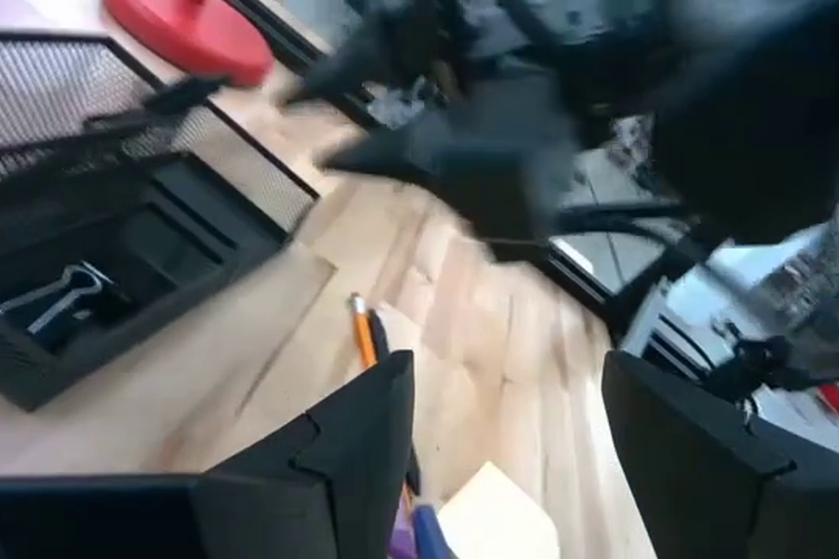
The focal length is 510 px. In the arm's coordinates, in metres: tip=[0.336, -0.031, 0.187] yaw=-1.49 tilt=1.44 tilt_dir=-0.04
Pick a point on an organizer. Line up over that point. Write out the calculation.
Organizer: pixel (121, 255)
Going straight down, the gripper lands: below the picture
Offset right in the picture ≈ -0.121 m
Offset up in the picture ≈ 0.170 m
Picture right, in the arm's axes = (cos(yaw), sin(yaw)) = (cos(-1.49), sin(-1.49)) = (0.081, -0.997)
Picture up, in the arm's axes = (-sin(yaw), cos(yaw)) = (0.997, 0.081)
Move = offset right × picture right + offset up × picture up = -0.121 × (0.081, -0.997) + 0.170 × (0.997, 0.081) = (0.160, 0.134) m
Target = tip + move = (0.336, -0.031) + (0.160, 0.134) = (0.496, 0.103) m
Length of the move = √(0.160² + 0.134²) = 0.209 m
Already lined up (within 0.02 m)? 0.209 ≥ 0.02, so no
